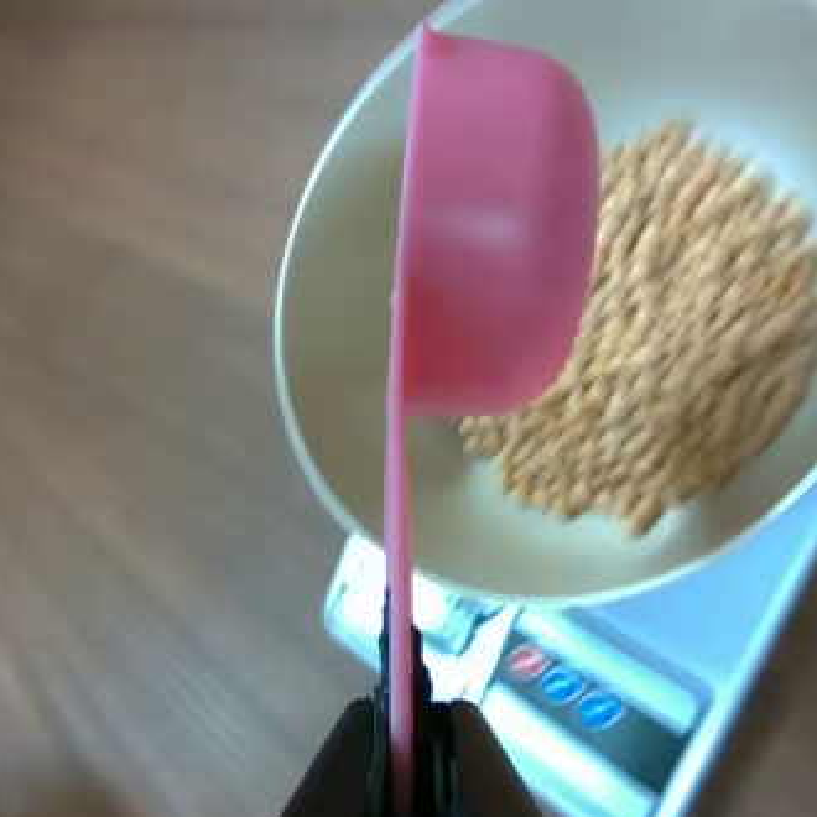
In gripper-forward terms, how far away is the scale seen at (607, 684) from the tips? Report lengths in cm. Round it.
Still 13 cm.
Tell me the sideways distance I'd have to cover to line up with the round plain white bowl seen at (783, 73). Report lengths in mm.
Something like 89 mm right.
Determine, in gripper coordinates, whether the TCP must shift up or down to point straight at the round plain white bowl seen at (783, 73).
It's up in the gripper's frame.
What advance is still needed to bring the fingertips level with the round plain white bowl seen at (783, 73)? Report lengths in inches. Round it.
About 6 in, forward only.
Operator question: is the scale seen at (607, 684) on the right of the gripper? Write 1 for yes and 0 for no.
1
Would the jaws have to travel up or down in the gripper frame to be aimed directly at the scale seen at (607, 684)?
You'd move down.
